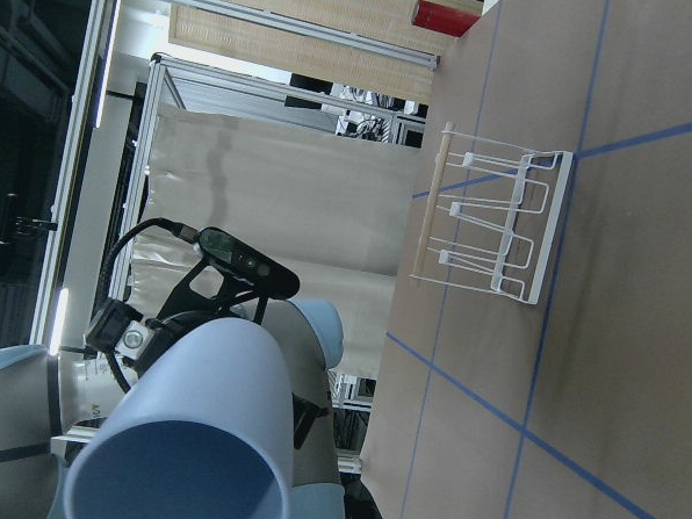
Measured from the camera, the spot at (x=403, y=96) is 81.9 inches away.
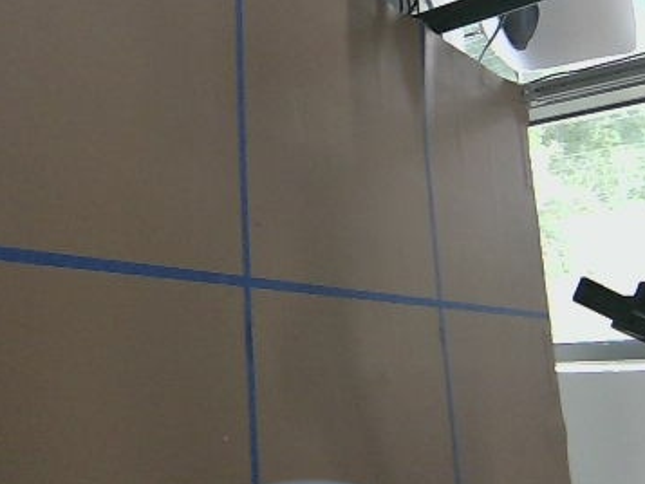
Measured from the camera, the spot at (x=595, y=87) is 55.7 inches away.
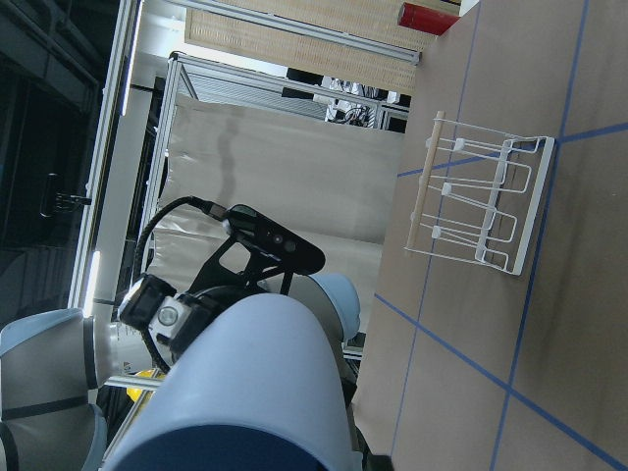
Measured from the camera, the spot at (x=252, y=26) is 72.9 inches away.
